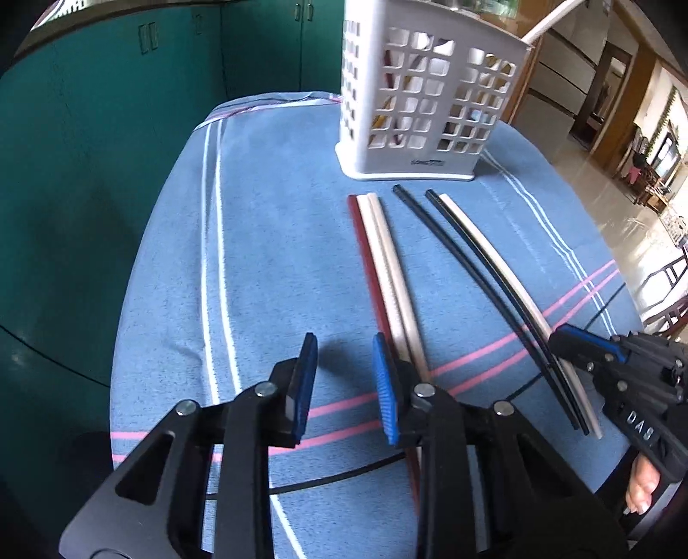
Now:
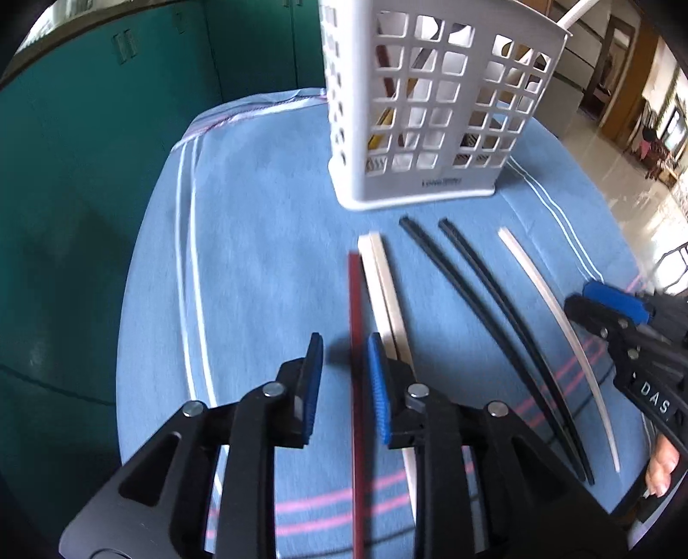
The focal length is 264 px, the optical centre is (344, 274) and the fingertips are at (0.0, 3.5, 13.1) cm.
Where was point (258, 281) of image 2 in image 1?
[276, 220]
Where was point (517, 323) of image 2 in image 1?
[505, 283]
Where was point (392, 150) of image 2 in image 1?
[390, 129]
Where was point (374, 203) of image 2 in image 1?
[373, 175]
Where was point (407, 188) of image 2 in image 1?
[400, 164]
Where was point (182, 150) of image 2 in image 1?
[208, 128]
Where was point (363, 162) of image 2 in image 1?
[367, 137]
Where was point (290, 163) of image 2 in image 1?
[305, 144]
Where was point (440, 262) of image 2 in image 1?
[428, 221]
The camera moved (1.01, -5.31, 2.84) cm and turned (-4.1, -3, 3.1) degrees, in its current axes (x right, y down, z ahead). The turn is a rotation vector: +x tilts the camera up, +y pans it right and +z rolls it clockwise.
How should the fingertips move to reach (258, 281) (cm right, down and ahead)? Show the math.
In image 1: (276, 220)
Lens distortion: small
Corrected for the turn = (276, 220) rotated by (4.1, 3, -3.1) degrees = (286, 204)
Disparity in y = 204 − 281 = -77 px
Pixels from centre = 204 − 274 = -70 px
Depth = (focal length × move down − pixels from centre × move ahead) / disparity = (264 × (-5.31) − (-70) × 2.84) / (-77) = (-1401.84 − (-198.8)) / (-77) = -1203.04 / (-77) = 15.6 cm
Right of the camera ≈ -5.3 cm
Down from the camera ≈ 0.4 cm
Offset = (right, down, depth) − fingertips = (-5.3, 0.4, 15.6) − (0.0, 3.5, 13.1) = (-5.3, -3.1, 2.5) cm
Would the fingertips close on that exact spot? no
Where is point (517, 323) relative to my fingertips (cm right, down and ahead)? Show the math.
In image 1: (505, 283)
Lens distortion: too large to triangulate
Depth ≈ 14.1 cm
Right of the camera ≈ 11.1 cm
Down from the camera ≈ 3.1 cm
Offset = (right, down, depth) − fingertips = (11.1, 3.1, 14.1) − (0.0, 3.5, 13.1) = (11.1, -0.4, 1.0) cm
Would the fingertips close on that exact spot? no
